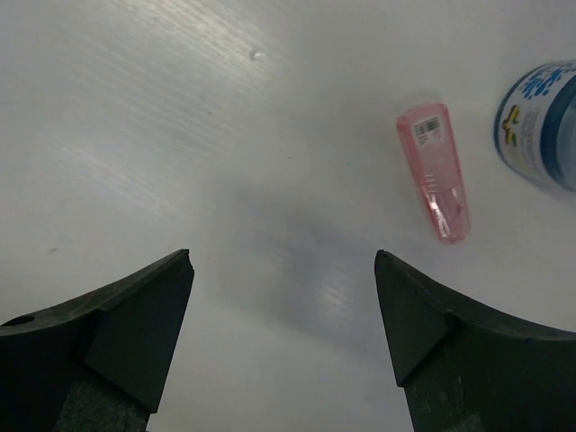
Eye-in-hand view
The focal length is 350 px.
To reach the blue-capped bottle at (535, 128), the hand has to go right.
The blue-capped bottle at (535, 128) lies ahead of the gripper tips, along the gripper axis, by 2.3in.
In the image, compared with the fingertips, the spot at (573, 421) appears lower.
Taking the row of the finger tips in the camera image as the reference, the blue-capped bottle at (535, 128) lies above it.
